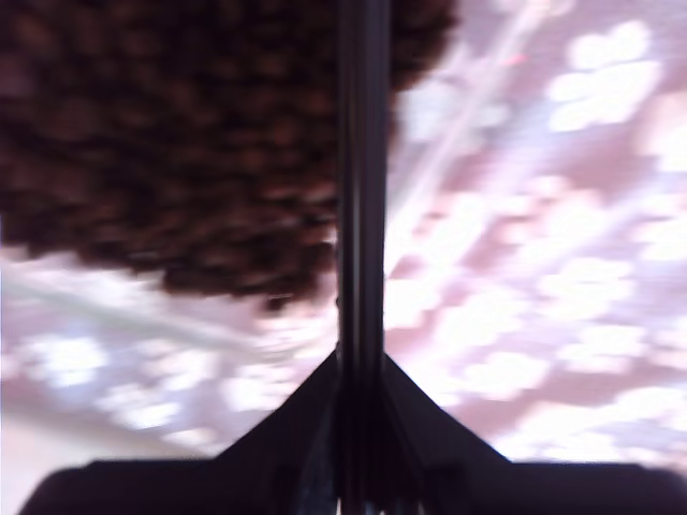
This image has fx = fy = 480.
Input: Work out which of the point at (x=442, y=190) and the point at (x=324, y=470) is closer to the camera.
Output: the point at (x=324, y=470)
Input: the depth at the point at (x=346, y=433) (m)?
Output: 0.105 m
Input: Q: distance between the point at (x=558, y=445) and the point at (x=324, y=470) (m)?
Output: 0.221 m
